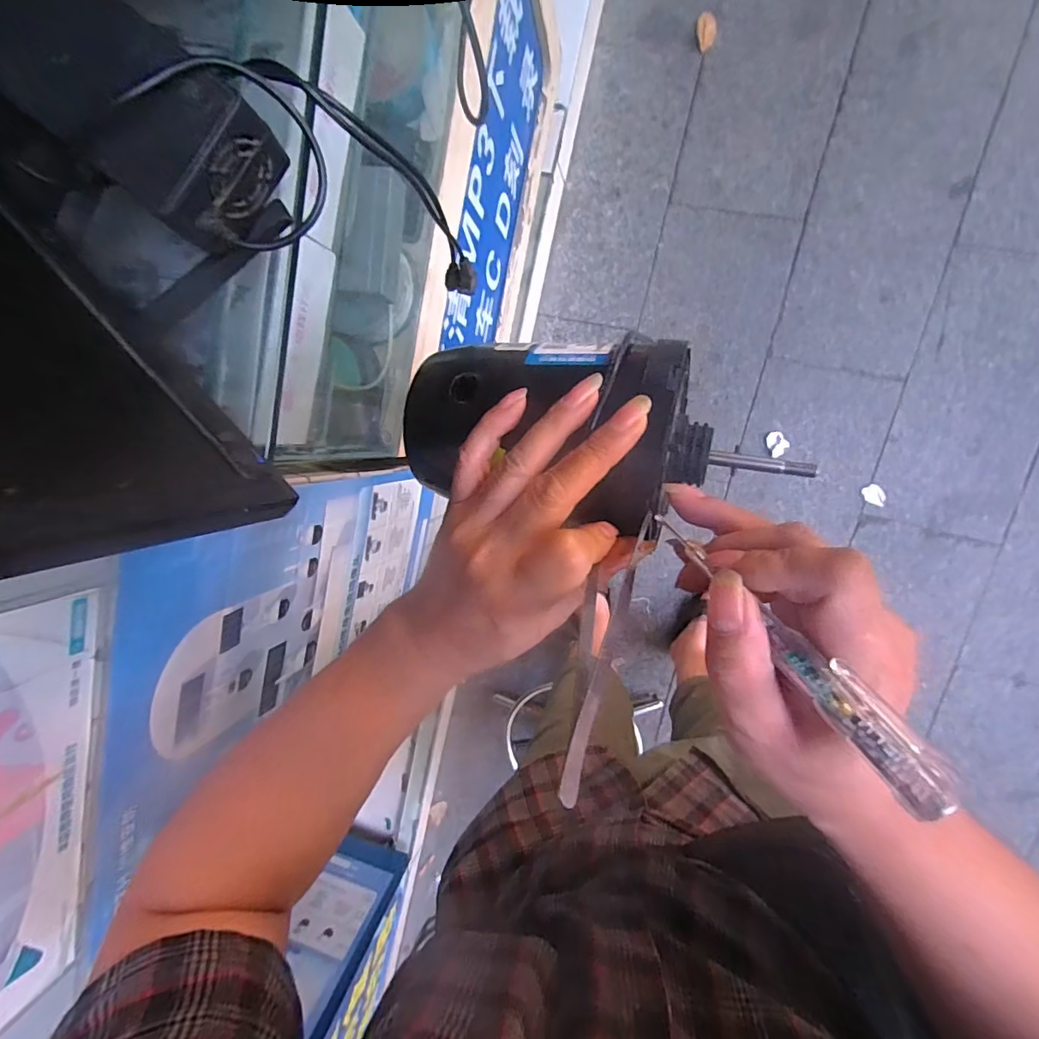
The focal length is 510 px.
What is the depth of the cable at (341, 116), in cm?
41.0
